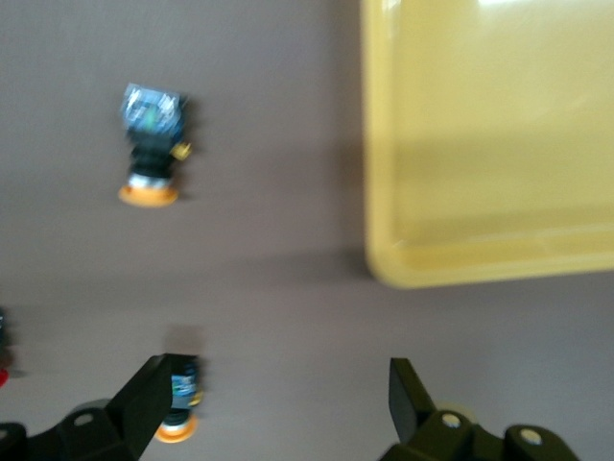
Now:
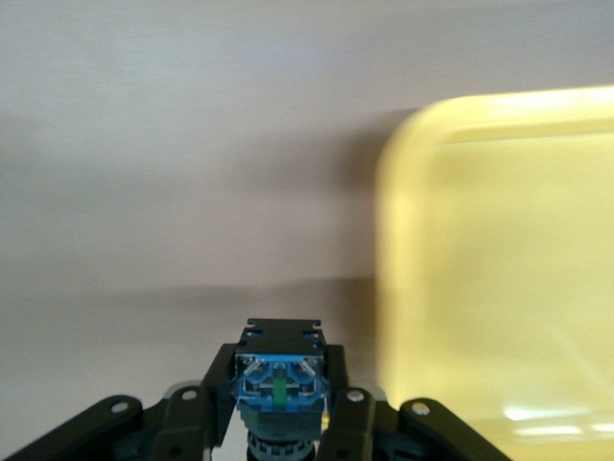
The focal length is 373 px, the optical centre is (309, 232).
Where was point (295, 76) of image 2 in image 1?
out of view
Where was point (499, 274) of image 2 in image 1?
[455, 74]
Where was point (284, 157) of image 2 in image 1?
out of view
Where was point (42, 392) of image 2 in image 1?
[69, 193]
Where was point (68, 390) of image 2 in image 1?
[91, 191]
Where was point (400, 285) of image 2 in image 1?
[370, 60]
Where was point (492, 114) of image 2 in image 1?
out of view
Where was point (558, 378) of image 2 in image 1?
[506, 178]
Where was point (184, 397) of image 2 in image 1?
on the gripper
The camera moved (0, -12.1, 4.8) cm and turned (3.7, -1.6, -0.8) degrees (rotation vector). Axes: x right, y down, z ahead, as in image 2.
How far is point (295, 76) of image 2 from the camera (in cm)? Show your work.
Match in image 1: out of view, so can't triangulate
Estimated depth ≈ 18.8 cm
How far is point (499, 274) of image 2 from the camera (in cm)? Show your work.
Match in image 1: (455, 74)
Lens distortion: small
Corrected for the turn = (455, 74) rotated by (-3.7, 1.6, 0.8) degrees = (465, 102)
Parallax in y = 102 - 274 = -172 px
Pixels from centre = 102 - 232 = -130 px
Depth = (focal length × move down - pixels from centre × move ahead) / parallax = (373 × (-12.1) - (-130) × 4.8) / (-172) = (-4513.3 - (-624)) / (-172) = -3889.3 / (-172) = 22.6 cm
